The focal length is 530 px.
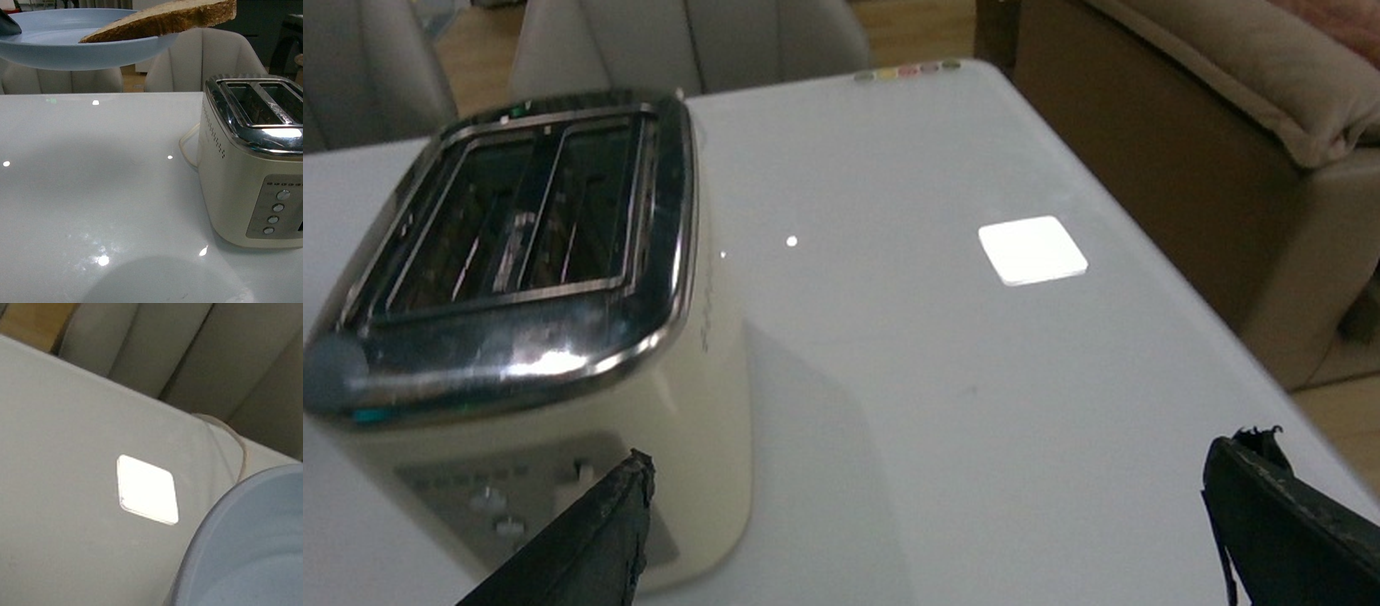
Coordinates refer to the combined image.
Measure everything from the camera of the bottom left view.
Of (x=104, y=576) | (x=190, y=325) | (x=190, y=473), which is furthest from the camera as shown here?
(x=190, y=325)

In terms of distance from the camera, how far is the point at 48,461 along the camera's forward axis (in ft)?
1.74

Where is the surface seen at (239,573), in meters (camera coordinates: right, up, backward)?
(0.024, -0.033, -0.146)

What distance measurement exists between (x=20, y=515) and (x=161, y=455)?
235 millimetres

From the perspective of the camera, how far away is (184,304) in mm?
852

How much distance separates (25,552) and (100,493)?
0.12 m

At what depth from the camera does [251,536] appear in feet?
0.48

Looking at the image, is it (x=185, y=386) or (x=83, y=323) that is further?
(x=185, y=386)

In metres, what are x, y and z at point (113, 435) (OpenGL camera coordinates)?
(-0.045, 0.021, -0.622)

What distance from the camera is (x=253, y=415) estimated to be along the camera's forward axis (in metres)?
0.93

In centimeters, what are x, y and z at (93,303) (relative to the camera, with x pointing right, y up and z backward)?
(-7.9, 20.1, -73.7)

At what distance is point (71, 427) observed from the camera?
587mm

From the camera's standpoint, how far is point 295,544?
0.16 meters

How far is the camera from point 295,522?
0.528 ft

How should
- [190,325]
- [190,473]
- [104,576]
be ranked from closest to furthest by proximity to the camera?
[104,576] → [190,473] → [190,325]

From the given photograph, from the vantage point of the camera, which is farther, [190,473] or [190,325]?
[190,325]

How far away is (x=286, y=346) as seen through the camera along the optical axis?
911 millimetres

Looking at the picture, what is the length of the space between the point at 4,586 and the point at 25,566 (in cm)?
3.0

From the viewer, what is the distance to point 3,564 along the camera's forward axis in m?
0.42

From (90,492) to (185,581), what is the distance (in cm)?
44.7

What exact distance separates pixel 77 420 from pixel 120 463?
0.223 feet

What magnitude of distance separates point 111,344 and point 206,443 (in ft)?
0.67

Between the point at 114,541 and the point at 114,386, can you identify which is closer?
the point at 114,541
